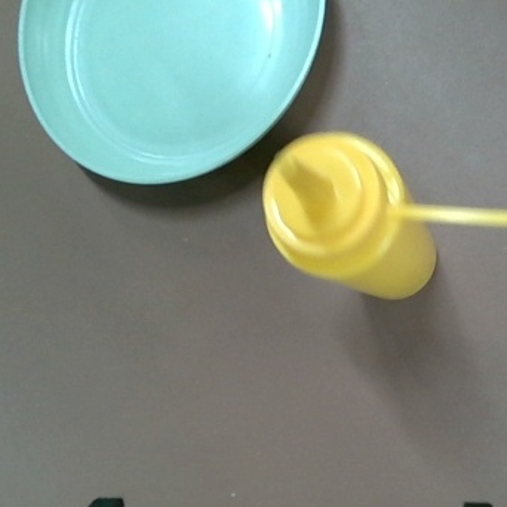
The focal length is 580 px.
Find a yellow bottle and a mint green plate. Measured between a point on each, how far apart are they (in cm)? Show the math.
Yellow bottle: pixel (335, 191), depth ≈ 17.6 cm
Mint green plate: pixel (166, 55), depth ≈ 35.5 cm
Gap across the image ≈ 16.1 cm
Depth gap = 35.5 − 17.6 = 17.9 cm
Straight-line distance = √(gap across the image² + depth gap²) = √(16.1² + 17.9²) = 24.1 cm
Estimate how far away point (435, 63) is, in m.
0.321
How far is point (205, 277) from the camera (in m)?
0.348
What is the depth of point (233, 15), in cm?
34.6
